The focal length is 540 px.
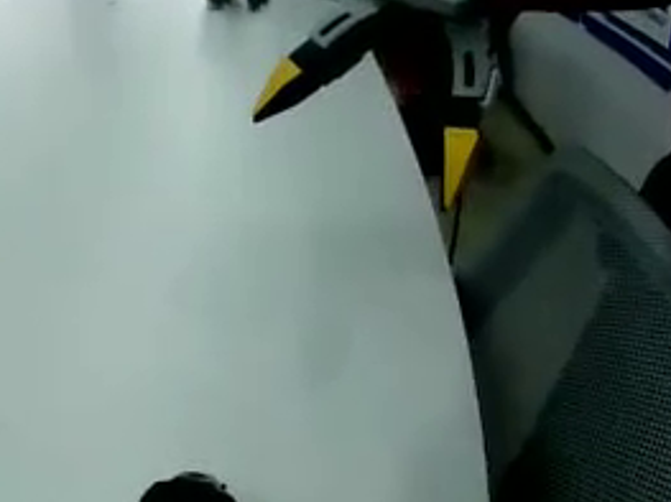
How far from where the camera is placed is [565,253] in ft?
1.32

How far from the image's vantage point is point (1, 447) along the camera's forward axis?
0.27 m

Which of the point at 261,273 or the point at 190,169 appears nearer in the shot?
the point at 261,273

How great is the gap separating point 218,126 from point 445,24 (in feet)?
1.28

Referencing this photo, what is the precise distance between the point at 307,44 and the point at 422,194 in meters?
0.27

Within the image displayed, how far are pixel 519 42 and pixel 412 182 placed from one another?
9.101 feet

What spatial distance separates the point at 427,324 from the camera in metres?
0.43

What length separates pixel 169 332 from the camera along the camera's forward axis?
378 mm

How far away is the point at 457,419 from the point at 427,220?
0.23 meters

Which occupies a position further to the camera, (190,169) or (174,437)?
(190,169)

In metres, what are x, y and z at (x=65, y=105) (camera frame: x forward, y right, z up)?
(0.672, -0.366, 0.213)

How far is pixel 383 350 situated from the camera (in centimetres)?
39.8

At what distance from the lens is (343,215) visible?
1.738 feet

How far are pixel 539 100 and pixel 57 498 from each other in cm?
294.2

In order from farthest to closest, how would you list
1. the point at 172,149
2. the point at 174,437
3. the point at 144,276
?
the point at 172,149 → the point at 144,276 → the point at 174,437

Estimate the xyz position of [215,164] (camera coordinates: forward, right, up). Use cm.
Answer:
(57.6, -12.8, 9.5)

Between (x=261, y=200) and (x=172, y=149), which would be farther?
(x=172, y=149)

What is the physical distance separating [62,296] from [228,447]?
19.0cm

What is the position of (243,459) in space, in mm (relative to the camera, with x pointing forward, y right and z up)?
(308, -51, -126)

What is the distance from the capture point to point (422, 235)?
1.712 ft

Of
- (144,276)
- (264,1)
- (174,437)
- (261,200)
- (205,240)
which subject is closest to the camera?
(174,437)

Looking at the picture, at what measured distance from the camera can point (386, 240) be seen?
50.5 centimetres

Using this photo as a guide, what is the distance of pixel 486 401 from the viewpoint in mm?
410
